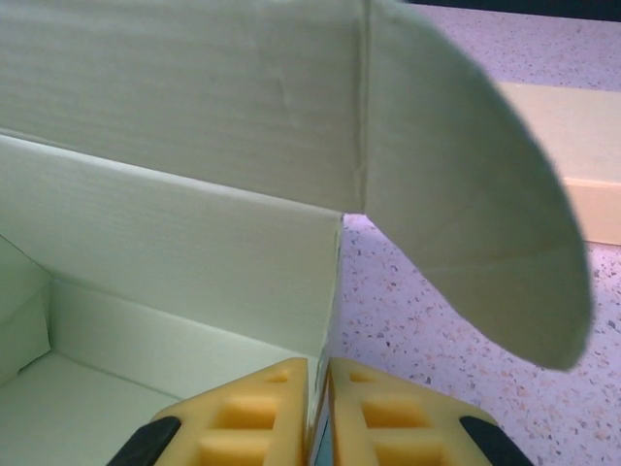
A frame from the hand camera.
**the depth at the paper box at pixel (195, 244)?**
11.4 centimeters

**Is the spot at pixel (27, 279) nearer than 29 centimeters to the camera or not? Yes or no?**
Yes

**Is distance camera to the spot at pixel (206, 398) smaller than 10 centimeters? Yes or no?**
Yes

